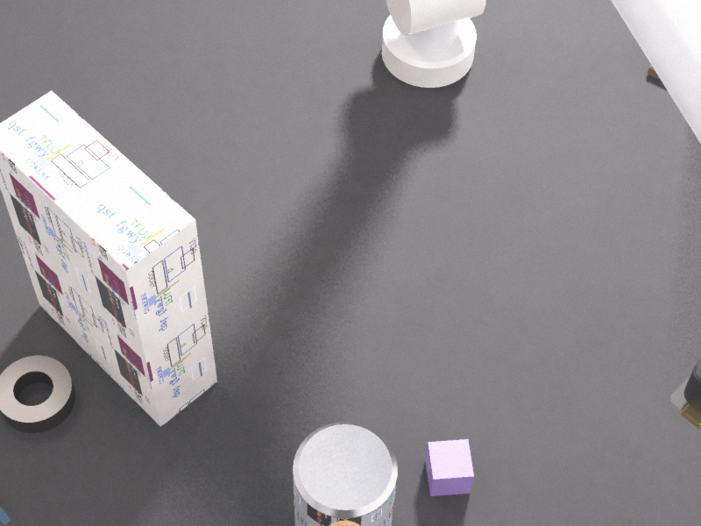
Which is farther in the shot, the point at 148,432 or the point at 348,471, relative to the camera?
the point at 148,432

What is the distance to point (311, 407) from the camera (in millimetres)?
1054

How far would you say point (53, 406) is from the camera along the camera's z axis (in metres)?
1.029

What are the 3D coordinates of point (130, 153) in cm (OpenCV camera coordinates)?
(-20.5, -10.2, 120.0)

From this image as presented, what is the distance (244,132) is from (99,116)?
14.0 centimetres

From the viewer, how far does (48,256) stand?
98.2cm

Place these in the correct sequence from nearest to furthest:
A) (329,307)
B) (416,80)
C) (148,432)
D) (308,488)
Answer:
(308,488) < (148,432) < (329,307) < (416,80)

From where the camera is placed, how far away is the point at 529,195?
1.182m

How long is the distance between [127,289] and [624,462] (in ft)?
1.401

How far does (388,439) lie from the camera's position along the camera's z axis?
1039mm

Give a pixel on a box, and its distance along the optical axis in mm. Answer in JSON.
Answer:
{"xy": [109, 256], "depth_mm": 862}

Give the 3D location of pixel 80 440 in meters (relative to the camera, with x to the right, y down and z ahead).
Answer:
(-0.217, 0.143, 1.033)

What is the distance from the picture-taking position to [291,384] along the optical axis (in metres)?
1.066

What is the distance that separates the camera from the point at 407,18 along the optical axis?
1182 mm

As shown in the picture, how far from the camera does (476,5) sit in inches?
46.86

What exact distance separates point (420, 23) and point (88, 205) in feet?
1.398

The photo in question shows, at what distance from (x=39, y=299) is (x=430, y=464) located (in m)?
0.361

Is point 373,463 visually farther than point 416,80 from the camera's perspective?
No

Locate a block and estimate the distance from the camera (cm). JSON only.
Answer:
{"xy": [449, 467], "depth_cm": 99.2}
